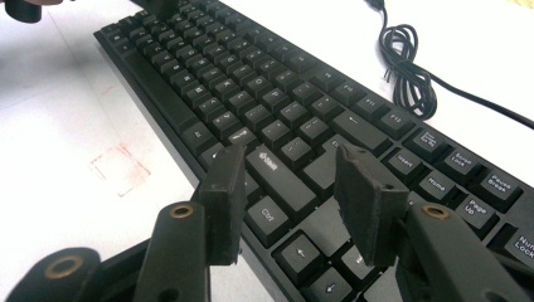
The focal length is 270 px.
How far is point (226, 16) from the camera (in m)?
0.263
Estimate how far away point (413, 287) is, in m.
0.064
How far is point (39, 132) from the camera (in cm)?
21.4
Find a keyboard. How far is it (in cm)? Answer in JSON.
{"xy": [252, 95], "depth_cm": 19.5}
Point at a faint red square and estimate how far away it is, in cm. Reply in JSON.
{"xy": [119, 169], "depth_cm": 18.7}
